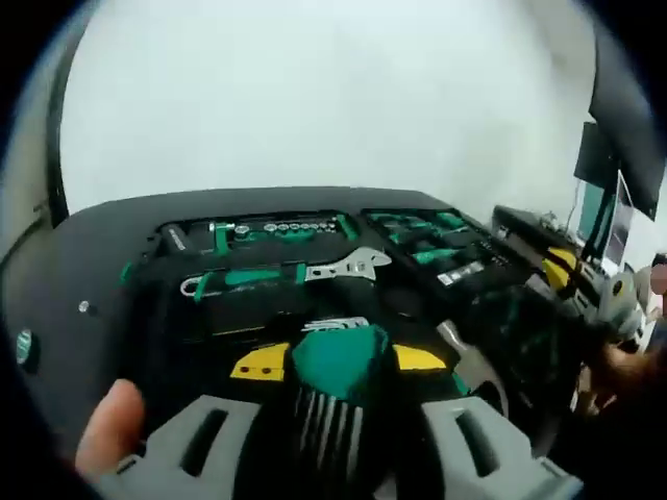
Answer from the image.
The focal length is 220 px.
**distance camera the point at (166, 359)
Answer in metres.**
roughly 0.091 metres

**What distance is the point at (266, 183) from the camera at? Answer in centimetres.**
roughly 53.8 centimetres

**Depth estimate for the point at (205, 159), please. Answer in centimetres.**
roughly 43.6 centimetres

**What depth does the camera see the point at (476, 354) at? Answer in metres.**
roughly 0.134 metres

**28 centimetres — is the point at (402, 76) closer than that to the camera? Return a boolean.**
false

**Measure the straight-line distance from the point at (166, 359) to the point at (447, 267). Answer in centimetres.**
roughly 29.4 centimetres

